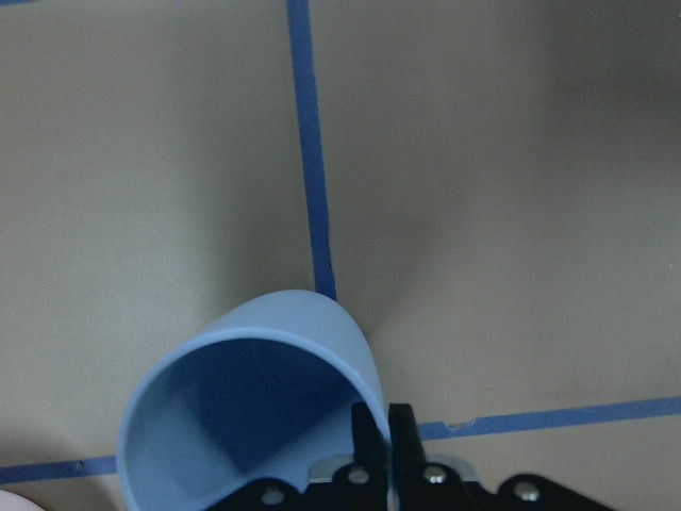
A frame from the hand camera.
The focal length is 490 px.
Q1. Which has more distance from the camera: pixel [439, 106] or pixel [128, 464]?
A1. I think pixel [439, 106].

Q2. does pixel [233, 456] sit closer to the lens than pixel [624, 195] does
A2. yes

Q3. How far does the camera sit from pixel [660, 253]? [inches]
A3. Close to 9.8 inches.

Q4. How far apart are pixel [624, 195] and pixel [233, 456] in real space, point to point? [inches]
A4. My estimate is 8.6 inches.

